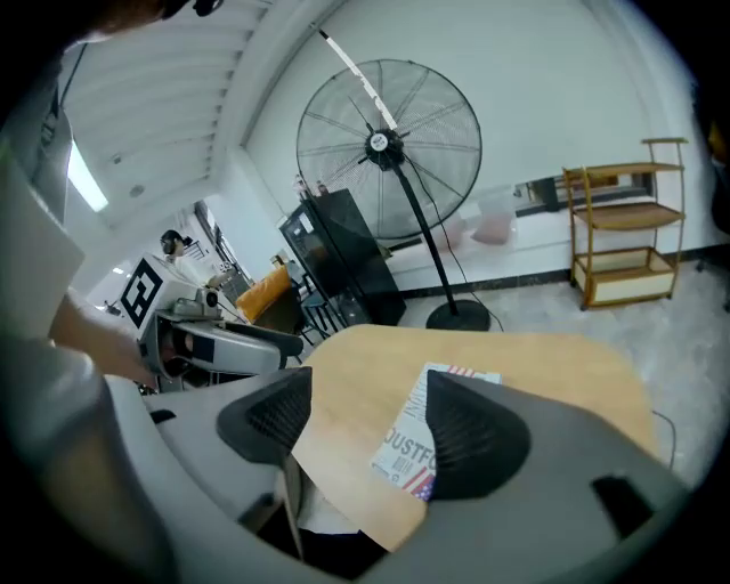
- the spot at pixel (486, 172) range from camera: 81.9 cm.
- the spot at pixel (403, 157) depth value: 60.2 cm.
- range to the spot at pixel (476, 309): 92.8 cm.
